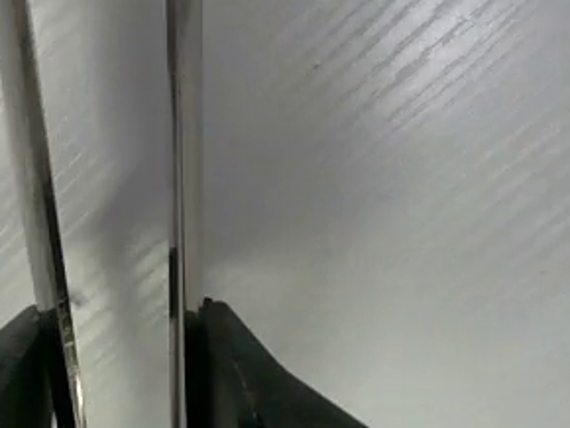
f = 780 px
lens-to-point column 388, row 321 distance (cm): 18
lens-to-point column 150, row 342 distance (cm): 17
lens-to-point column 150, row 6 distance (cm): 14
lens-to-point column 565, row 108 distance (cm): 16
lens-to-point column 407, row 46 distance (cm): 15
